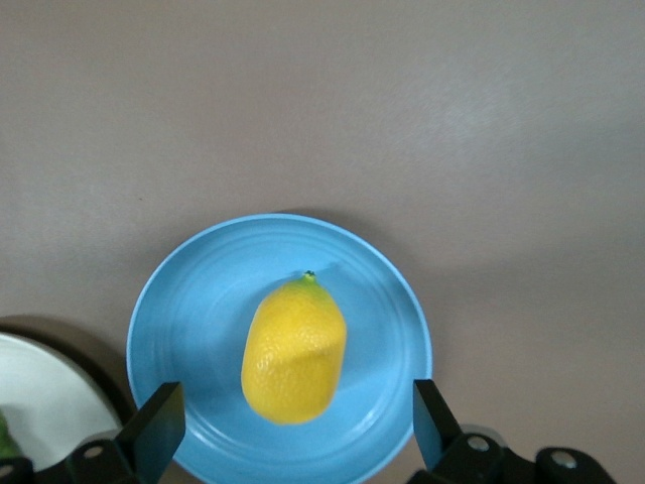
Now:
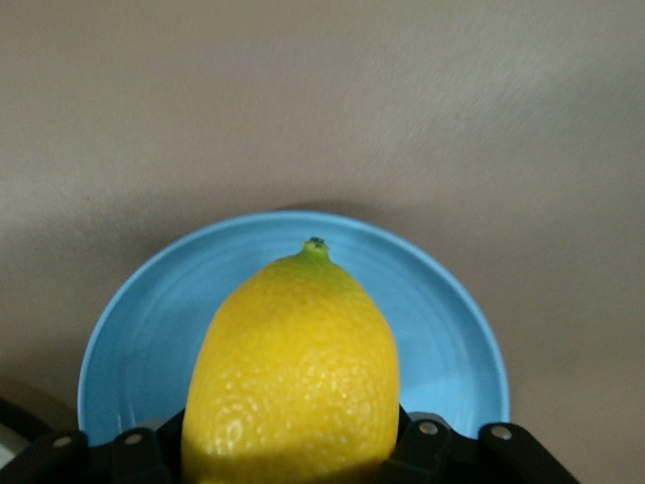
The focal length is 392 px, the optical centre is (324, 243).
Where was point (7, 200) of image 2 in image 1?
[84, 198]
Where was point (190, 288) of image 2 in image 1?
[210, 265]
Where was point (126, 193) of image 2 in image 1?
[168, 196]
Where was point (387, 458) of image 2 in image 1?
on the gripper
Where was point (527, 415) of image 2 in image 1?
[454, 374]
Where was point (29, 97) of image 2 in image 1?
[106, 127]
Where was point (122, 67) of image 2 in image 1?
[171, 109]
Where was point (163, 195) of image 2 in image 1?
[194, 199]
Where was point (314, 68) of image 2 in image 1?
[304, 115]
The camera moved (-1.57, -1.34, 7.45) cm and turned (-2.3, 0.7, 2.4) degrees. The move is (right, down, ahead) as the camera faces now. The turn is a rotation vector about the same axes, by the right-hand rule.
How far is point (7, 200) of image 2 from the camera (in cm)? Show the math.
In image 1: (84, 198)
Lens distortion: small
Without the rotation = (84, 198) rotated by (2.3, -0.7, -2.4) degrees = (74, 192)
Shift in x = 74 − 7 = 67 px
Pixels from centre = 74 − 324 = -250 px
Depth = (focal length × move right − pixels from centre × move ahead) / shift = (392 × (-1.57) − (-250) × 7.45) / 67 = (-615.44 − (-1862.5)) / 67 = 1247.06 / 67 = 18.6 cm
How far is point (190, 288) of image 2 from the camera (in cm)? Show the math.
In image 1: (210, 265)
Lens distortion: small
Without the rotation = (210, 265) rotated by (2.3, -0.7, -2.4) degrees = (206, 254)
Shift in y = 254 − 288 = -34 px
Pixels from centre = 254 − 243 = 11 px
Depth = (focal length × move down − pixels from centre × move ahead) / shift = (392 × (-1.34) − 11 × 7.45) / (-34) = (-525.28 − 81.95) / (-34) = -607.23 / (-34) = 17.9 cm
